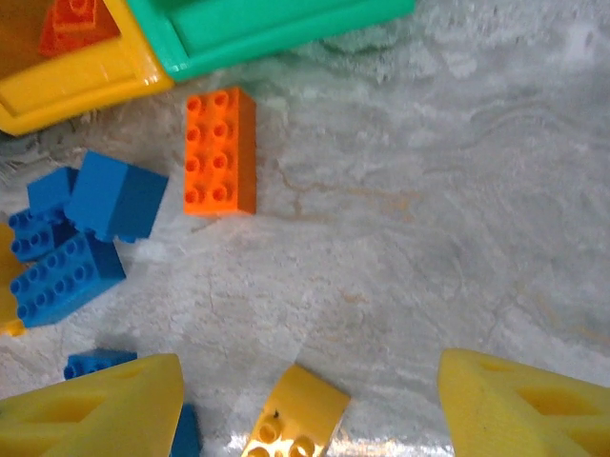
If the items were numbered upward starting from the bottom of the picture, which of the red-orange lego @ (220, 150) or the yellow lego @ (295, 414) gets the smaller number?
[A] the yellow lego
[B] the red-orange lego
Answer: [A]
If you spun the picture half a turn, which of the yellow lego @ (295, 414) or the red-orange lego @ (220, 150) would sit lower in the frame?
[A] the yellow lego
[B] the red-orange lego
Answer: [B]
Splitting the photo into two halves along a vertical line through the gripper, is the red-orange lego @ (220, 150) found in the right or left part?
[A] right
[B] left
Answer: [B]
